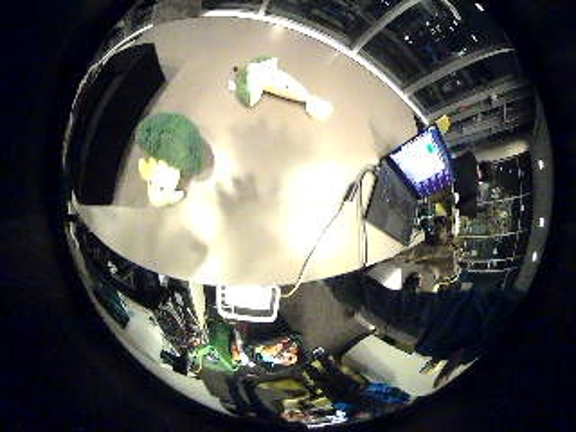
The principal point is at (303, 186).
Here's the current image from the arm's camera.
Does the surface at (396, 85) sit beyond the 30 inches mark from the camera? Yes.
If you stretched a string from the surface at (186, 184) straight to the surface at (252, 92), how long would it be (inches)? 10.1 inches.
As seen in the photo, which lies farther from the camera: the surface at (323, 267) or the surface at (411, 135)? The surface at (411, 135).
How far does the camera sit from the surface at (364, 243) (inches)? 15.4 inches.
